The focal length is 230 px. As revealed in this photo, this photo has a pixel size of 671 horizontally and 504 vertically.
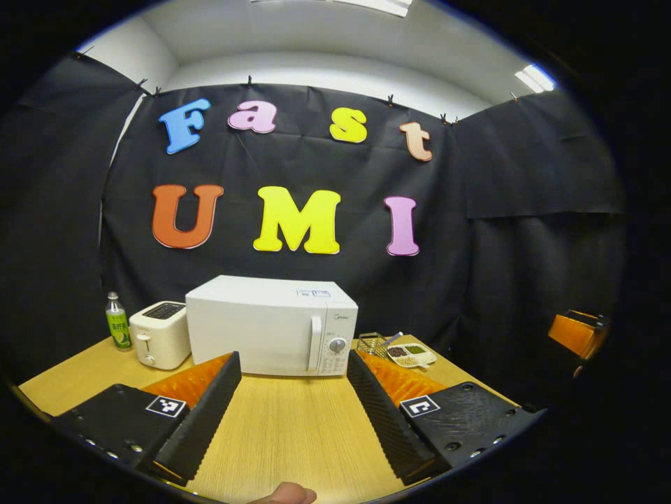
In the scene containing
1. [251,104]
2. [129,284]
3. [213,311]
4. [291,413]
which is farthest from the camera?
[251,104]

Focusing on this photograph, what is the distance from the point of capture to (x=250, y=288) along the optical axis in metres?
0.553

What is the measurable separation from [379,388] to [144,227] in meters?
0.967

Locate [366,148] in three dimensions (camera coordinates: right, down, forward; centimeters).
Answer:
(16.2, -54.4, 93.2)

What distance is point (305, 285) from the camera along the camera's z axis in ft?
2.211

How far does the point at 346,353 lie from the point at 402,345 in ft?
0.992

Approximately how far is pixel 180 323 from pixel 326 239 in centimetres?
61.9

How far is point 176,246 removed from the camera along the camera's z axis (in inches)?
27.30

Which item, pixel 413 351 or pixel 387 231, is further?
pixel 387 231

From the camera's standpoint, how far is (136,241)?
24.55 inches

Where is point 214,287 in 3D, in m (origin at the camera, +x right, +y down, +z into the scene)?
(-0.313, 0.106, 0.515)

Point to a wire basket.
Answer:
(370, 343)

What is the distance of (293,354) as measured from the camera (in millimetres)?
472

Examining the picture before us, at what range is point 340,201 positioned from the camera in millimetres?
900

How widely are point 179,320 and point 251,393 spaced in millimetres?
277

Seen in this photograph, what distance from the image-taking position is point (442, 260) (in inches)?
39.70

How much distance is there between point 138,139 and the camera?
23.43 inches

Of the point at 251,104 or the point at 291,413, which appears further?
the point at 251,104
